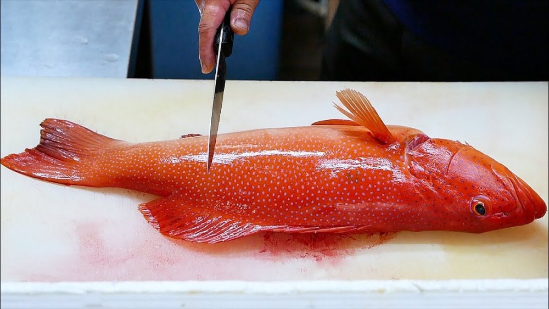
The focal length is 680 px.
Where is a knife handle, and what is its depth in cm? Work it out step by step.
Position in the image: (225, 36)
Endpoints: (223, 54), (229, 7)
Size in the image = √((229 - 223)² + (54 - 7)²) = 47 px
Actual size ≈ 5.2 cm
Distance from the camera = focal length · actual size / size in the image = 680 · 5.2 / 47 = 75.2 cm
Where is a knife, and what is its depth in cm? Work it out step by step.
Position in the image: (220, 78)
Endpoints: (208, 170), (228, 9)
Size in the image = √((228 - 208)² + (170 - 9)²) = 162 px
Actual size ≈ 18.1 cm
Distance from the camera = focal length · actual size / size in the image = 680 · 18.1 / 162 = 76.0 cm
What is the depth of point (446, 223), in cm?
79.7
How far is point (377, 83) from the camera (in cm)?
90.7
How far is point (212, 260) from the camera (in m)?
0.793
